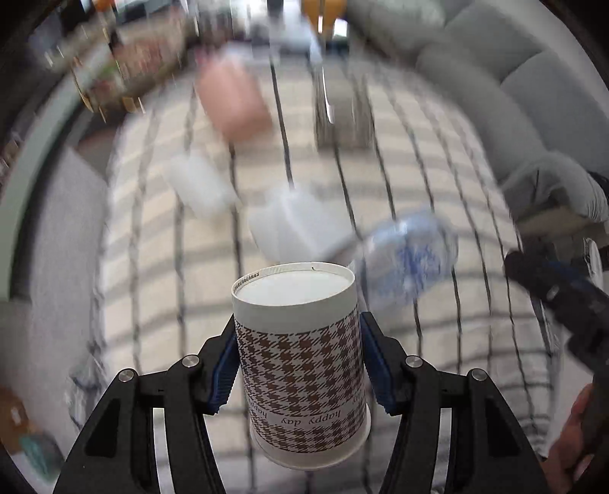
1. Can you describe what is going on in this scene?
A gripper is holding a patterned paper cup above a table covered with a cream cloth with dark lines. Several blurry items are on the table, including white, pink and clear ones. A grey sofa is along the right side, and part of a hand and a dark device show at the right edge.
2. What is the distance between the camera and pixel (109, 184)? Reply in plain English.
8.5 inches or so.
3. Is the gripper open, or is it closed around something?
It is closed around a paper cup.
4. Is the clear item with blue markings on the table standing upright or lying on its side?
It looks like it is lying on its side.
